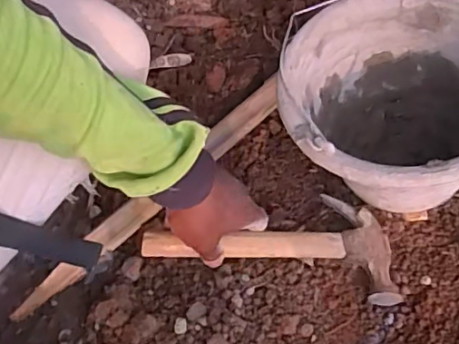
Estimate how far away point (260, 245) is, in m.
0.538
